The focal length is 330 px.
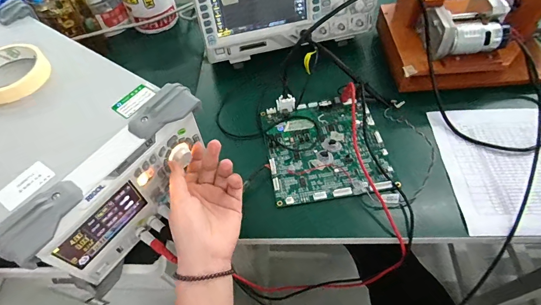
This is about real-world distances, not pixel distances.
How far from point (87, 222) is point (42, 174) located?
0.219ft

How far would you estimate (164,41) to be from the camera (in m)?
0.72

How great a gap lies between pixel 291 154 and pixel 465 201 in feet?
0.81

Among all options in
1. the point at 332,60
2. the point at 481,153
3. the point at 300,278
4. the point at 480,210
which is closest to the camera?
the point at 480,210

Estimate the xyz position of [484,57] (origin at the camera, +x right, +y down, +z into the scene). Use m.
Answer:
(0.332, -0.147, 0.513)

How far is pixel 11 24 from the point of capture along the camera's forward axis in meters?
0.49

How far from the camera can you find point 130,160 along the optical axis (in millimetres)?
345

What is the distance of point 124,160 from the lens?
1.122 ft

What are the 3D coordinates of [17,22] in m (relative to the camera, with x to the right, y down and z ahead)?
(-0.387, -0.199, 0.497)

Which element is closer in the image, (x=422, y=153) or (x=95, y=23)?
(x=422, y=153)

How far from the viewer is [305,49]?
0.57 m

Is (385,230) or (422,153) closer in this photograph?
(385,230)

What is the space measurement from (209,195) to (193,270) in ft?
0.29

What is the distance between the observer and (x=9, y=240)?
27.9 centimetres

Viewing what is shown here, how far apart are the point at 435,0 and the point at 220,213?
45.2 centimetres

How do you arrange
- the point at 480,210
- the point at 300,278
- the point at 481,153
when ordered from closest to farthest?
the point at 480,210 → the point at 481,153 → the point at 300,278

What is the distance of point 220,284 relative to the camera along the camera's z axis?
0.34m

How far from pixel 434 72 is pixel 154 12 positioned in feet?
1.81

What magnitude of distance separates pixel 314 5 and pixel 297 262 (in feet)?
2.28

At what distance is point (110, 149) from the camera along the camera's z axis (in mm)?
349

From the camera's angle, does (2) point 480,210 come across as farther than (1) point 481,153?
No

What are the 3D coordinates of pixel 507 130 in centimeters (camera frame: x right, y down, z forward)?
(36.2, -3.2, 50.4)

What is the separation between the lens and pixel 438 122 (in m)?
0.52
